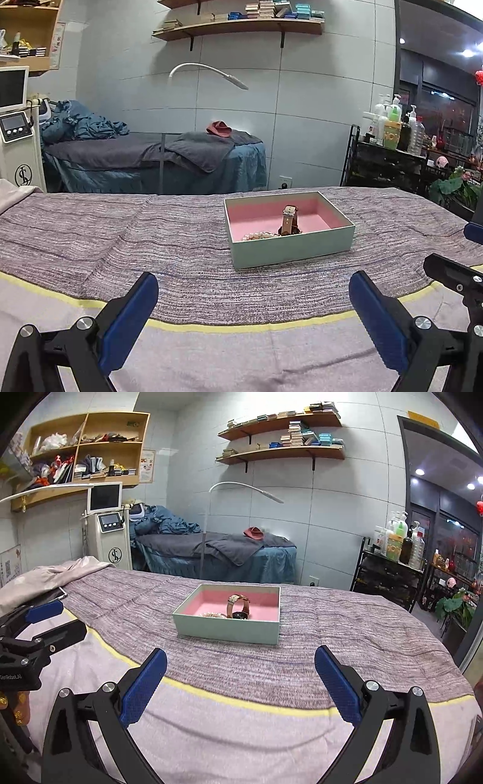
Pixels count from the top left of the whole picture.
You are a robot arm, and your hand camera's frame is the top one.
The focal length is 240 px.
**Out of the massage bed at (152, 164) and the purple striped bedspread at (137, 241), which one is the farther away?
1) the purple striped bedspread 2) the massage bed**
2

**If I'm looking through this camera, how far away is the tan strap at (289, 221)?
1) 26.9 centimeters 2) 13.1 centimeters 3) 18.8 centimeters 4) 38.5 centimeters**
4

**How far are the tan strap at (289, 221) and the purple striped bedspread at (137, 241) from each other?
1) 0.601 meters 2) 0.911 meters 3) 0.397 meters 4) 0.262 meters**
4

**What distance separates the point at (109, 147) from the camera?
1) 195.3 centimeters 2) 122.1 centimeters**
2

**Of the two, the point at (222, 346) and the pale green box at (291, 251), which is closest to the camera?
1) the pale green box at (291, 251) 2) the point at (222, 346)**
2

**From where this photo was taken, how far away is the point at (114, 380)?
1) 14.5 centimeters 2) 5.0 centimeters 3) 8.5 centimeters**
1

